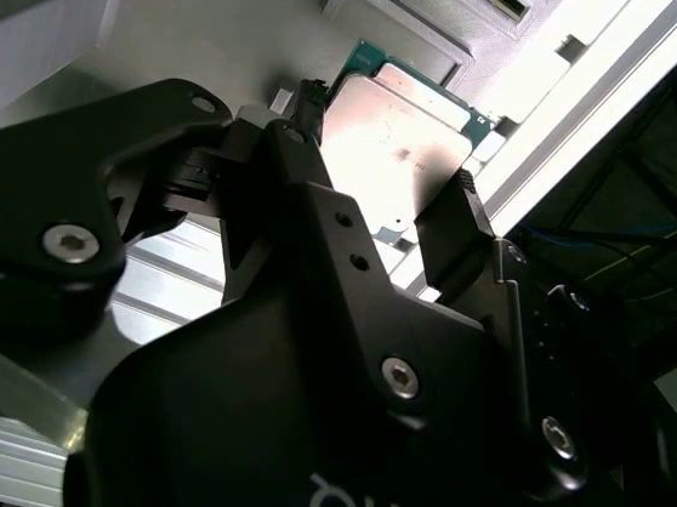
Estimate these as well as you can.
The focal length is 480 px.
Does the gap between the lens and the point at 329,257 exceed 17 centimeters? No
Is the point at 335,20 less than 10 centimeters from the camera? No
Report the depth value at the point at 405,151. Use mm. About 148 millimeters
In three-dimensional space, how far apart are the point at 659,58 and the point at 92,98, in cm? About 23.7 centimeters
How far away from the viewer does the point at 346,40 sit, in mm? About 184 millimeters
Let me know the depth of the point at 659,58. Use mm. About 190 millimeters
